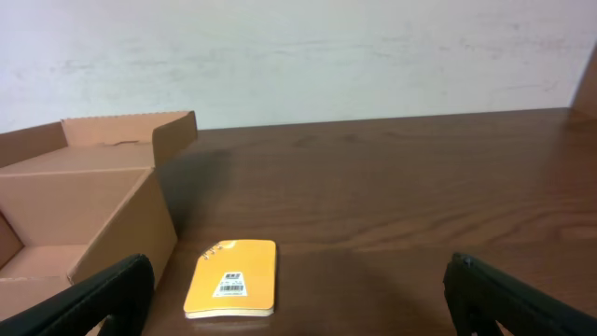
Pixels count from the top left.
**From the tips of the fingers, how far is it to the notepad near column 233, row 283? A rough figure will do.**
about 21 cm

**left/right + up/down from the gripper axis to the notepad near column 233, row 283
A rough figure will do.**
left: 6 cm and down: 14 cm

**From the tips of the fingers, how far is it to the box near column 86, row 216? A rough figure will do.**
about 33 cm

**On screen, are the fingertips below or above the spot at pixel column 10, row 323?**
above

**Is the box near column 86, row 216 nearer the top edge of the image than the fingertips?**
yes

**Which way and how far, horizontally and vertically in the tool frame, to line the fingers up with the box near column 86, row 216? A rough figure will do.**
left: 23 cm and down: 12 cm

